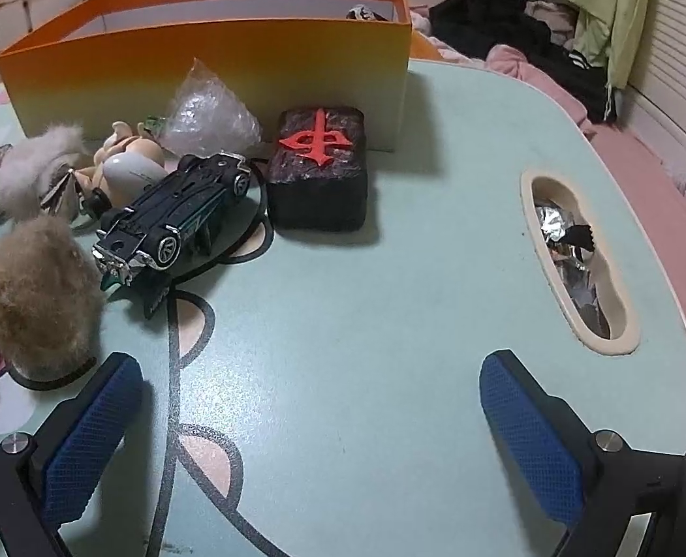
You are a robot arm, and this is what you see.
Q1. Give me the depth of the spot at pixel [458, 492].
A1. approx. 3.8 inches

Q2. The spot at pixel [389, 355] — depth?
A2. approx. 4.8 inches

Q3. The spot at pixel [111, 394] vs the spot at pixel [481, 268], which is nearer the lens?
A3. the spot at pixel [111, 394]

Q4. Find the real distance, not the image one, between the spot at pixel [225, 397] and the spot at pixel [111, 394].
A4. approx. 1.4 inches

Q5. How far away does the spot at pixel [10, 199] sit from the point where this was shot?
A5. approx. 5.1 inches

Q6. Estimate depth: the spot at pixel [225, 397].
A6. approx. 4.4 inches

